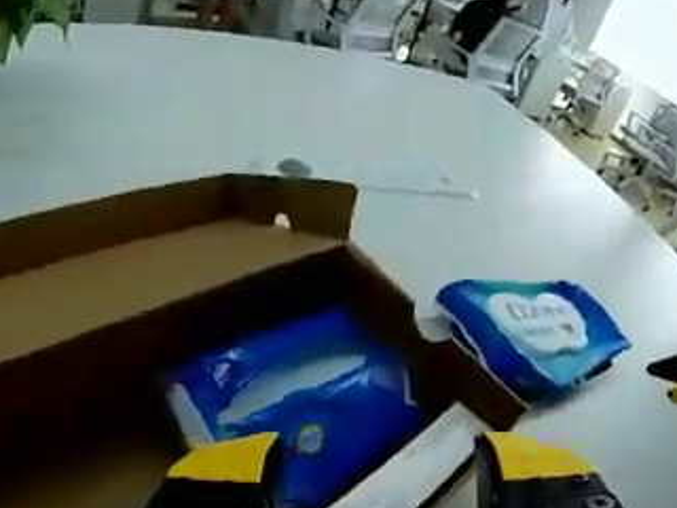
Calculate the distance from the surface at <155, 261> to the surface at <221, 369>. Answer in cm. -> 9.6 cm
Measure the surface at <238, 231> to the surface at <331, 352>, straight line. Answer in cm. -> 13.3 cm
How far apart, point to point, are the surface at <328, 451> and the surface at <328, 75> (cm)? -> 75.7 cm
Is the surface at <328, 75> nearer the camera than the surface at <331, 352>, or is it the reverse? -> the surface at <331, 352>
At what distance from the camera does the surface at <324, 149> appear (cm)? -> 57.3 cm
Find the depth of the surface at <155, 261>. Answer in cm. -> 27.7 cm
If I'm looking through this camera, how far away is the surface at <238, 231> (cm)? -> 33.5 cm
